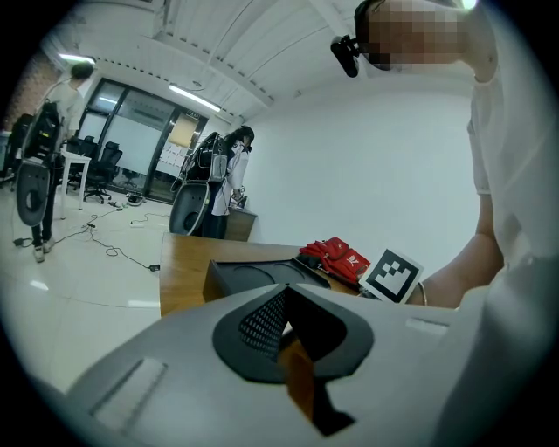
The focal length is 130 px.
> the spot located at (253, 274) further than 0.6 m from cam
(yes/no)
No.
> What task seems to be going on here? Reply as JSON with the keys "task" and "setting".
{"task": "people wearing backpack-like gear seem to be recording handling of items at a table", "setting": "indoor office or lab room"}
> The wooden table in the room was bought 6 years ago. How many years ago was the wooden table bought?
6 years ago
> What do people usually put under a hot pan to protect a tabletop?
A trivet or heat mat
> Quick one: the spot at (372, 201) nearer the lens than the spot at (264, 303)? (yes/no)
No.
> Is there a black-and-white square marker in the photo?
Yes, there is a square marker with a black-and-white pattern.
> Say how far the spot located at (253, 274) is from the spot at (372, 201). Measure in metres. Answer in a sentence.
A string stretched from the spot located at (253, 274) to the spot at (372, 201) would measure 0.987 m.
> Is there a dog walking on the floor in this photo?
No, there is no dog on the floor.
